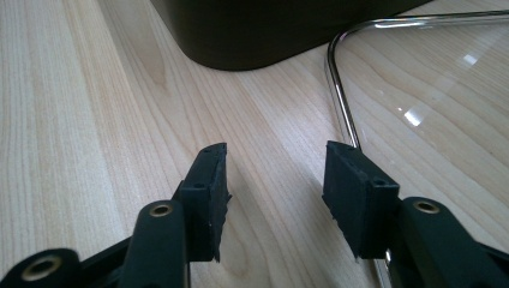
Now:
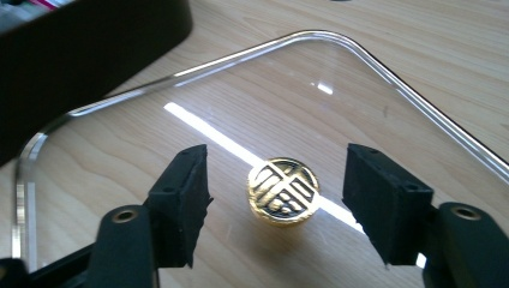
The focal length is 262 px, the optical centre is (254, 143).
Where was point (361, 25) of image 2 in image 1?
out of view
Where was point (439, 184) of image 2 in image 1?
out of view
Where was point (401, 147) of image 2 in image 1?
out of view
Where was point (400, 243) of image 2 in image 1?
on the gripper
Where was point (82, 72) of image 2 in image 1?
out of view
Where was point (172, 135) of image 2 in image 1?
[489, 77]
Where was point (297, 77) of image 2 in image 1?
out of view
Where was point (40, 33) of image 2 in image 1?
out of view
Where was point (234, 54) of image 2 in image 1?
out of view
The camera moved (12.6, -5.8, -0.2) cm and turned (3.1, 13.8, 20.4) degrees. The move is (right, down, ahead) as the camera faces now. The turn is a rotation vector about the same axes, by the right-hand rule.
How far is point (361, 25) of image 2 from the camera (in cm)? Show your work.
In image 1: out of view, so can't triangulate
Depth by eye ≈ 23.9 cm
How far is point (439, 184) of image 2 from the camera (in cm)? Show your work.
In image 1: out of view, so can't triangulate
Depth by eye ≈ 14.9 cm
